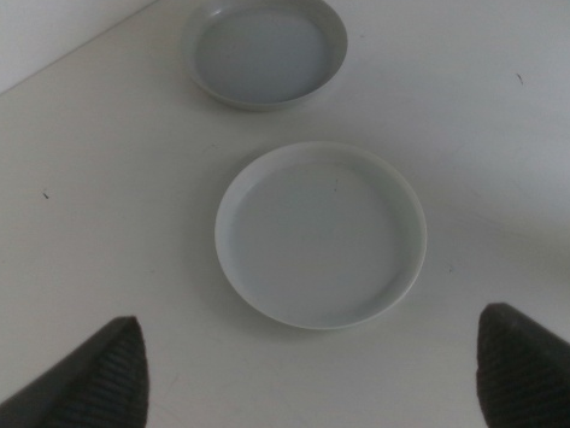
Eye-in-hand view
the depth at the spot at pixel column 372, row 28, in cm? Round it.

Approximately 68 cm.

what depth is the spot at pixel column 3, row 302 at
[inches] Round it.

Approximately 19 in.

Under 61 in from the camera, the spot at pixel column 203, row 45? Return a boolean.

True

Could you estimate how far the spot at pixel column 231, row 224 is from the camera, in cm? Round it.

Approximately 51 cm.

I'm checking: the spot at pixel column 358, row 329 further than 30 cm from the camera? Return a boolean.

True

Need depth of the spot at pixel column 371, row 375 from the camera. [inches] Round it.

Approximately 17 in.

